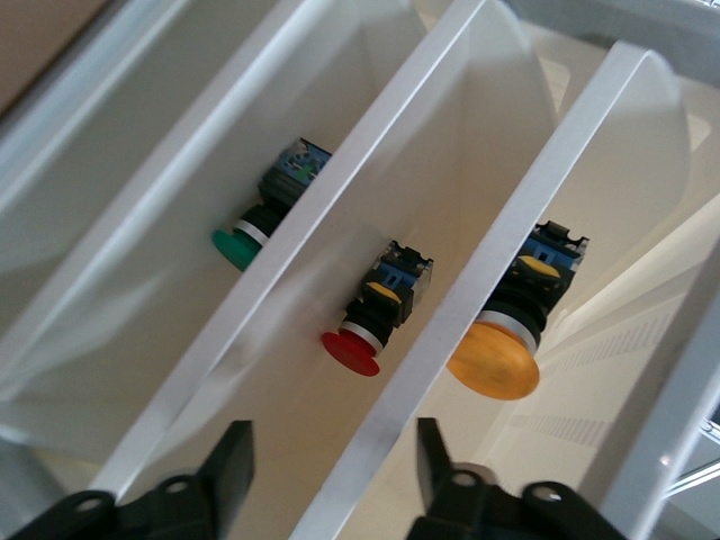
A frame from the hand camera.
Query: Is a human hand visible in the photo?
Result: No, none is visible.
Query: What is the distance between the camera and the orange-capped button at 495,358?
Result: 15.5 cm.
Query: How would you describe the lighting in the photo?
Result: The lighting is soft and uneven, with shadowy areas on the left and a warmer, brighter tone on the right.
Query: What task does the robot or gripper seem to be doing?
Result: It seems to be picking or sorting push buttons in a divided white bin.
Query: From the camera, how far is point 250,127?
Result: 20.5 cm.
